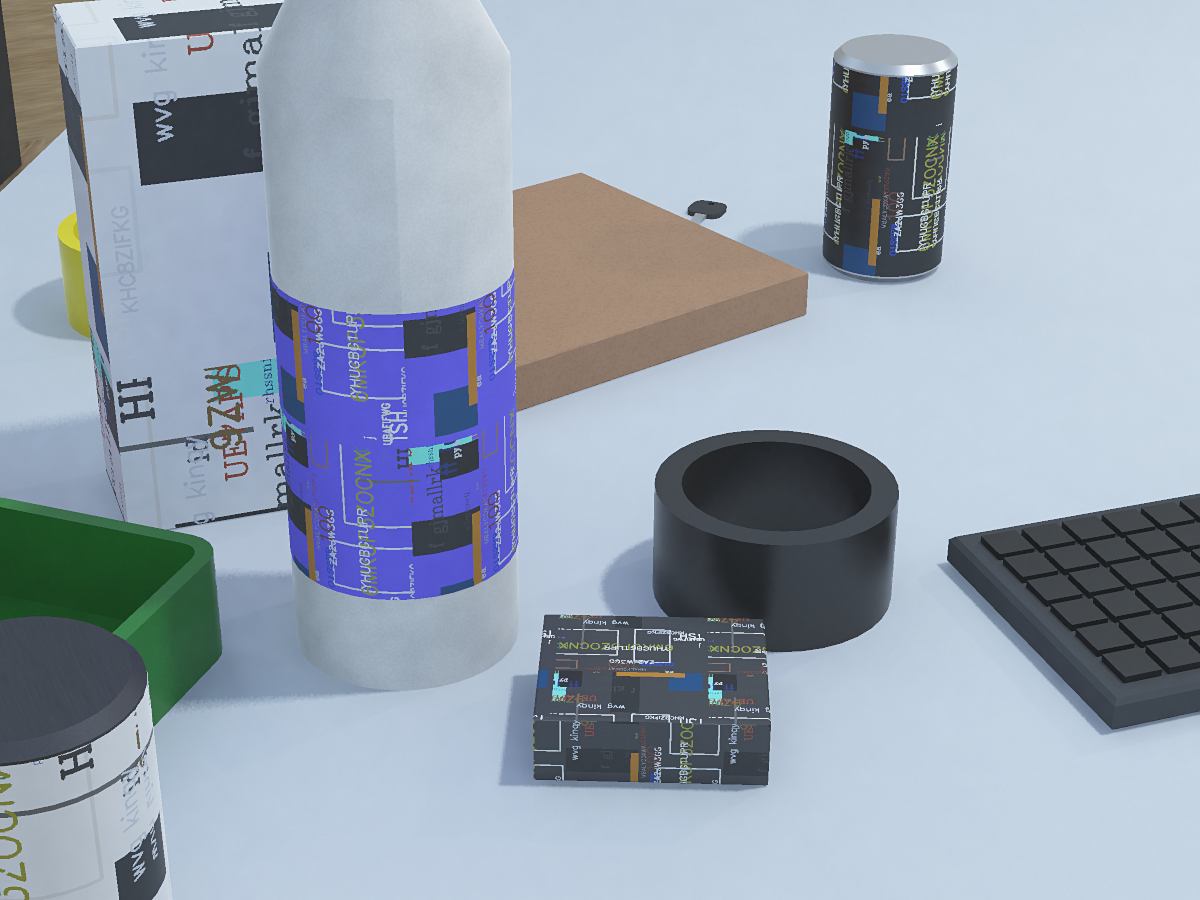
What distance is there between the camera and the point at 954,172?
131.5 centimetres

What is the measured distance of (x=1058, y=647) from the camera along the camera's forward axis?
2.648ft

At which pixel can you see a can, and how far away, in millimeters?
(888,156), 1120 millimeters

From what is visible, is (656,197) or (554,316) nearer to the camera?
(554,316)

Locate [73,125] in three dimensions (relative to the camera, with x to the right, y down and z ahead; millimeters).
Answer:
(-212, -131, 854)

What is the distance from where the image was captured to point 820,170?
4.320ft

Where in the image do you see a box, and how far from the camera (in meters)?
[652, 700], 0.748 meters

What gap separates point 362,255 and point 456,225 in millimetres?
34

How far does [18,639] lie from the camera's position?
0.63 metres

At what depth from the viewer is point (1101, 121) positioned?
140.4 centimetres

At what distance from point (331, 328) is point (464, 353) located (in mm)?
48

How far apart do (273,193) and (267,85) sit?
0.128ft

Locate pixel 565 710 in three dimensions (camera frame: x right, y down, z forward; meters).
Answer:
(-0.012, 0.091, 0.742)

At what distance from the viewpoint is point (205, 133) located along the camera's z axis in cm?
83.9

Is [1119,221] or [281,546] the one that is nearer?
[281,546]

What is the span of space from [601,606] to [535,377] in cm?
18.7

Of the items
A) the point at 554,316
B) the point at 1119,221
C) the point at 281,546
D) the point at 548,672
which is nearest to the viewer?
the point at 548,672

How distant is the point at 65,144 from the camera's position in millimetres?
1354

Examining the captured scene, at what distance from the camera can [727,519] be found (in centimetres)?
89.4
